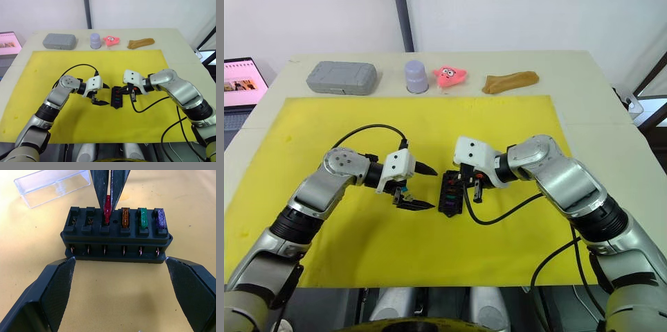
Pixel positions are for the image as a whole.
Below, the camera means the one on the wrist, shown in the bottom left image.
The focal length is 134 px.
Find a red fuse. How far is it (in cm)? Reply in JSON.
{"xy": [107, 208], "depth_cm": 10.8}
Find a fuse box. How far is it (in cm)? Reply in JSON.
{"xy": [116, 234], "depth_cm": 11.5}
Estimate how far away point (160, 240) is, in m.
0.11
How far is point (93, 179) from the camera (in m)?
0.10
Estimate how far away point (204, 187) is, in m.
0.19
